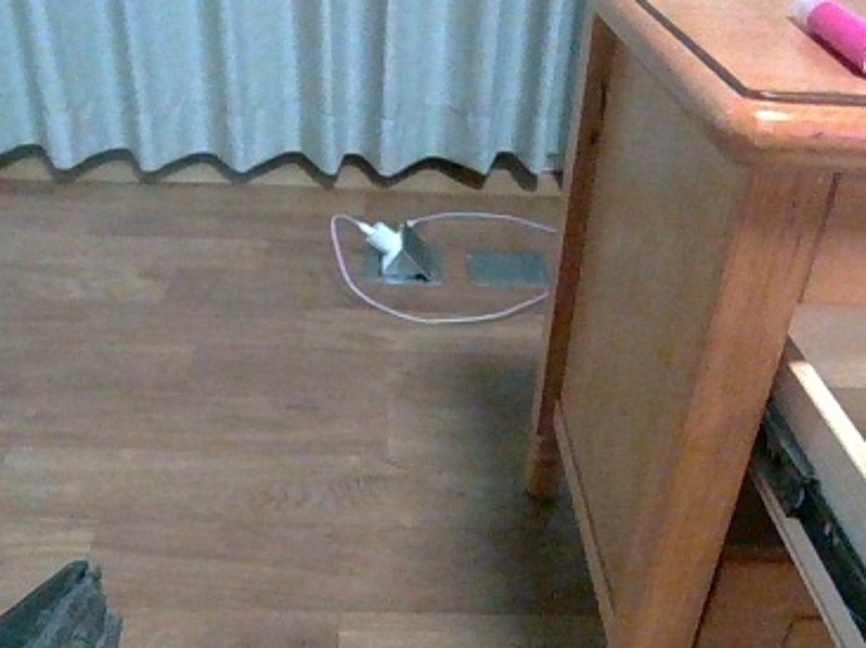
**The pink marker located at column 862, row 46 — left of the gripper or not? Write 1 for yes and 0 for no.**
0

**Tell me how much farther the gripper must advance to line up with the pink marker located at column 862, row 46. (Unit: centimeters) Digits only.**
34.4

